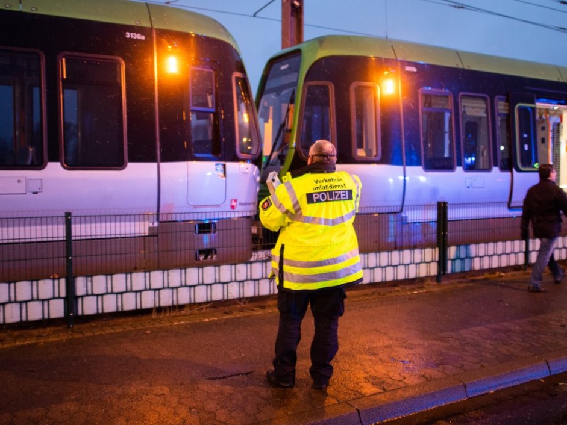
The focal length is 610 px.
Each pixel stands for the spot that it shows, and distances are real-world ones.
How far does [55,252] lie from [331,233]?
399cm

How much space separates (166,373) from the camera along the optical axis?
5223 millimetres

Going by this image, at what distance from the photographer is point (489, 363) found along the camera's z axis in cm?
551

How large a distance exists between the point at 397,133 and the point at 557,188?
3.03 m

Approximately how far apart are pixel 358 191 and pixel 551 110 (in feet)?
35.1

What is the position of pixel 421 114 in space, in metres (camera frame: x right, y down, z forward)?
(2.54, -1.81, 11.07)

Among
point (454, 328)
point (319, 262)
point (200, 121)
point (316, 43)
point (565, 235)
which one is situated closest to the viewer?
point (319, 262)

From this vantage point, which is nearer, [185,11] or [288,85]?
[185,11]

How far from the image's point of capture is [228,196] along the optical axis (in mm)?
8457

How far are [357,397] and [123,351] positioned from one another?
2.45m

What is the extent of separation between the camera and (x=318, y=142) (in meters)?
4.82

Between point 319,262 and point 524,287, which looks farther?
point 524,287

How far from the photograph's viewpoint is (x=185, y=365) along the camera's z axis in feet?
17.9

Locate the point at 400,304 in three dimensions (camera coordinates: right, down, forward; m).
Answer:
(1.55, 1.22, 7.96)

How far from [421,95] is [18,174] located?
7.07 meters

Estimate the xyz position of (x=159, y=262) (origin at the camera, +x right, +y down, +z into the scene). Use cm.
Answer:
(-157, 64, 775)

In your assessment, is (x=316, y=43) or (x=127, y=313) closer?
(x=127, y=313)

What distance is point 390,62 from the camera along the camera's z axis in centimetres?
1070

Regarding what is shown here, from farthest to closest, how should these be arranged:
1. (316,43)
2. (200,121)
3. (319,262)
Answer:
(316,43) > (200,121) > (319,262)

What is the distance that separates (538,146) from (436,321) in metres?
7.66

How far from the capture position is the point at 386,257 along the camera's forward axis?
9.08 meters

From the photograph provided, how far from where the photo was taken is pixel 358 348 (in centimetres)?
595

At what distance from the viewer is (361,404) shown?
4.53 meters
